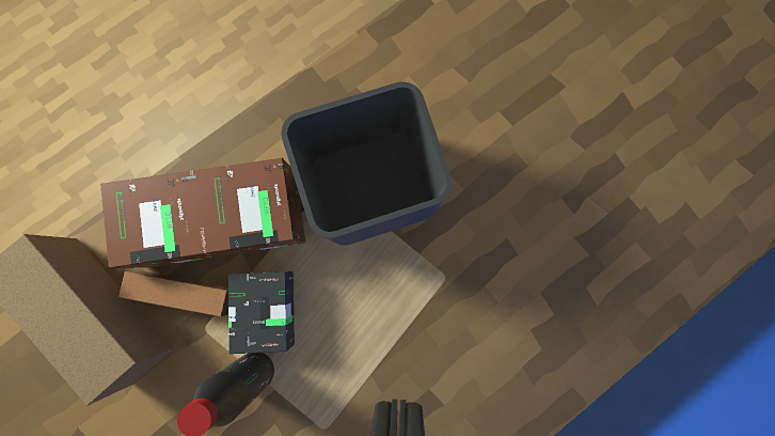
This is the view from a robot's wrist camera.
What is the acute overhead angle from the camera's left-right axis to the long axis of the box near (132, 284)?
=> about 11°
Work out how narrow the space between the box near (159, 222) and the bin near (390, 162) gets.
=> about 18 millimeters
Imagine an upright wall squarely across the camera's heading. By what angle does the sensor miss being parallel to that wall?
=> about 83°
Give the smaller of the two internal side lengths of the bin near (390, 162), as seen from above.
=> about 123 millimeters
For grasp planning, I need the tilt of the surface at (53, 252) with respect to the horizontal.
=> about 90°
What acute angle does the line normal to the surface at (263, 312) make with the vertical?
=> about 0°
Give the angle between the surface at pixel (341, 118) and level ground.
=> about 90°
